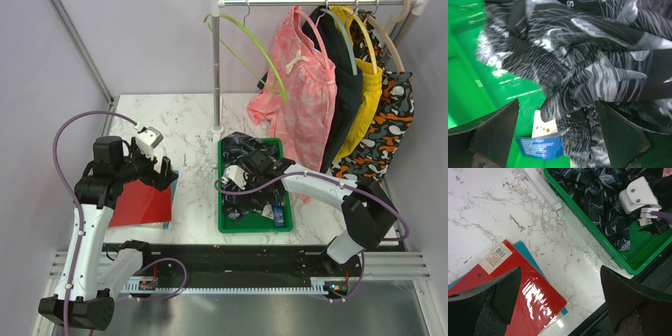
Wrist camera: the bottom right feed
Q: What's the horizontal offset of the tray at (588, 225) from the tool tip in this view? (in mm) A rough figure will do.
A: 72 mm to the right
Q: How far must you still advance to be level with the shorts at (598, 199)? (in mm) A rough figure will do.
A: 250 mm
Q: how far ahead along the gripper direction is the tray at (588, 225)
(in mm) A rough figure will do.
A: 209 mm
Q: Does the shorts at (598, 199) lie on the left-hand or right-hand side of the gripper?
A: right
